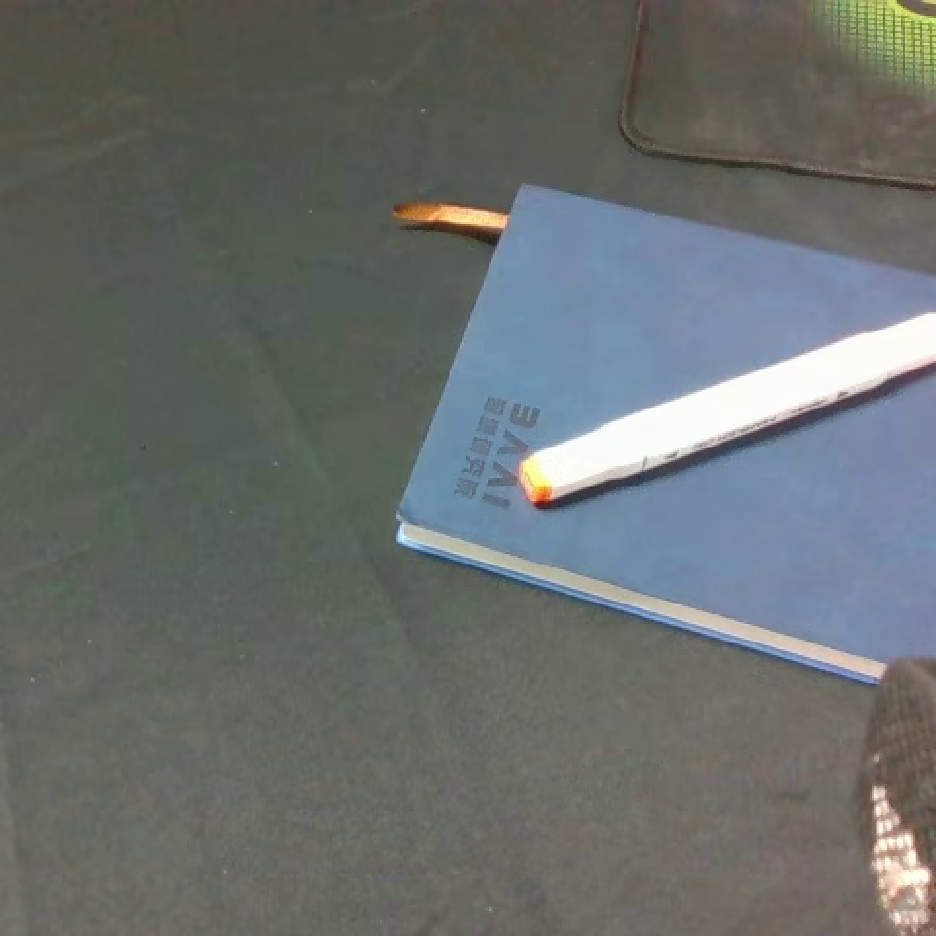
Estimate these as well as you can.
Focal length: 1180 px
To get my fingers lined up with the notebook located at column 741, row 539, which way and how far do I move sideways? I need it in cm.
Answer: Close to 13.0 centimetres to the right.
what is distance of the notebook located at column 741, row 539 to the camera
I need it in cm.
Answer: The notebook located at column 741, row 539 sits about 37.4 centimetres away.
